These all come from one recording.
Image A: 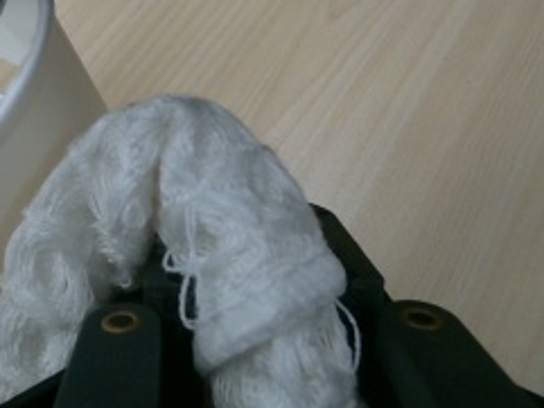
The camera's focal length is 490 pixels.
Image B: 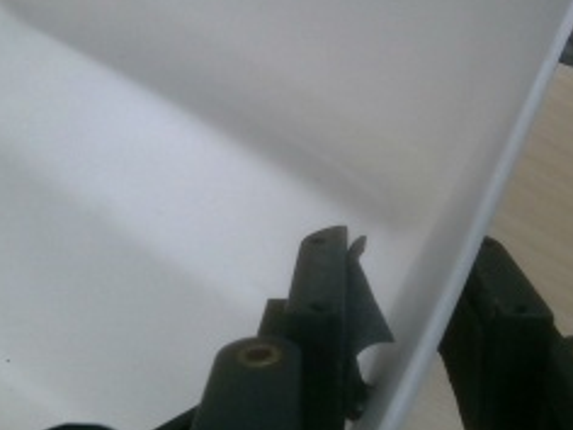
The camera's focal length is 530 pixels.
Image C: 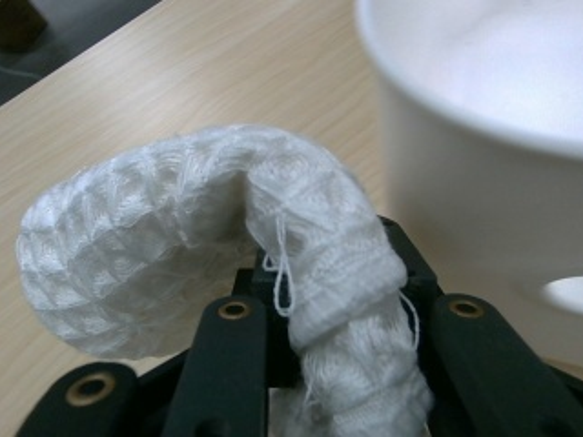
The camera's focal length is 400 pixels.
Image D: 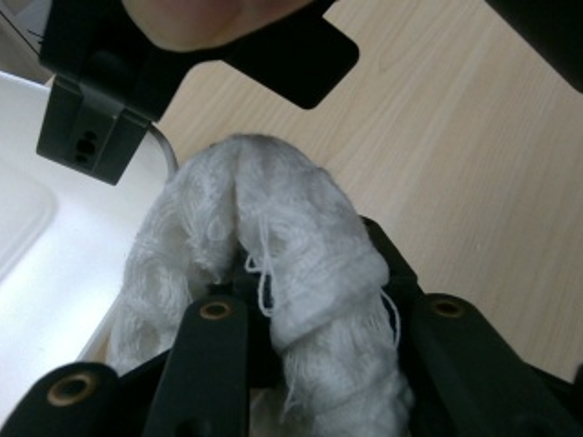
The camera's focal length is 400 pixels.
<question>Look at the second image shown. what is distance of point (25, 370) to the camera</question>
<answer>21 centimetres.</answer>
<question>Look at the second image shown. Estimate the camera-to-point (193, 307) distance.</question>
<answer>22 centimetres.</answer>
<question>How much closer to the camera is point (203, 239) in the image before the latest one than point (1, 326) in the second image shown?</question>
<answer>12 centimetres.</answer>
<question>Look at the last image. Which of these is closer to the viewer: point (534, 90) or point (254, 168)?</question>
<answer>Point (254, 168).</answer>
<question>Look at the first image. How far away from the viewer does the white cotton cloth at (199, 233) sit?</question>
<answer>8 centimetres.</answer>
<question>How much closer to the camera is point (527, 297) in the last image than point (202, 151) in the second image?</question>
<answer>5 centimetres.</answer>
